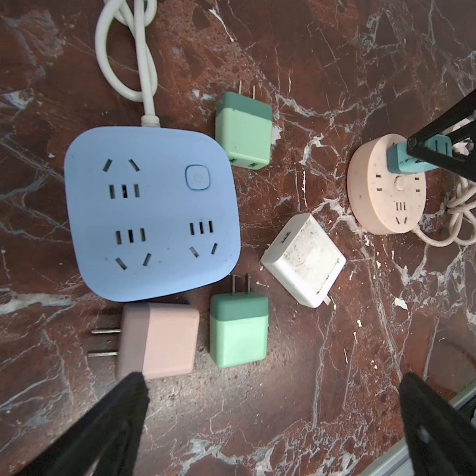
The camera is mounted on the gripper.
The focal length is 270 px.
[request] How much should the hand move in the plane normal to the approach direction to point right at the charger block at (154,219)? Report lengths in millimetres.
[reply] You'd move 73 mm left and 23 mm up.
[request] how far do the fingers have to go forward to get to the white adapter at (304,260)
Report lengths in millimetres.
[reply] The white adapter at (304,260): 128 mm.
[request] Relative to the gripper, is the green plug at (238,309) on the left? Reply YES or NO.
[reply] YES.
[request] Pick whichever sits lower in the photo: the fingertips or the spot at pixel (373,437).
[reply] In the photo, the spot at pixel (373,437) appears lower than the fingertips.
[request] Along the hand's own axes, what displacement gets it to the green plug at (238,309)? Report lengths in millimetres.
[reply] Move the gripper 25 mm left, 45 mm down and 92 mm forward.
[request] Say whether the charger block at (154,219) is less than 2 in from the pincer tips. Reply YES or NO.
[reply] NO.
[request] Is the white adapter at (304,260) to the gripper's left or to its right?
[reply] Pretty sure it's right.
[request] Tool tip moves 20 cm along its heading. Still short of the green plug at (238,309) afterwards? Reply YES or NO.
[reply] NO.
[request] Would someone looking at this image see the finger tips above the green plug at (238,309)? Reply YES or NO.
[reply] NO.
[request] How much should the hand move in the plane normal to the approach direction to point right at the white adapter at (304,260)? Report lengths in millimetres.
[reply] Go 27 mm right and 27 mm down.
